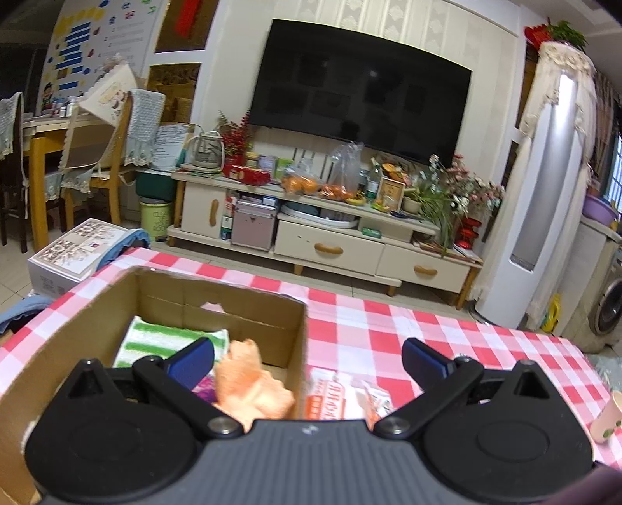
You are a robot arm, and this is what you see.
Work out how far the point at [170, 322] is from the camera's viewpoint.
The camera is 0.31 meters from the point at [170, 322].
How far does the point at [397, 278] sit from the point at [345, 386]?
The distance is about 1.24 meters.
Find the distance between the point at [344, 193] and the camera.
1.29 meters, roughly.
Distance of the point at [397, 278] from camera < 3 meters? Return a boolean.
true
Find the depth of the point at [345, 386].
Roughly 0.24 meters from the viewpoint.
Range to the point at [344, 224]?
The camera is 1.35 meters from the point at [344, 224].
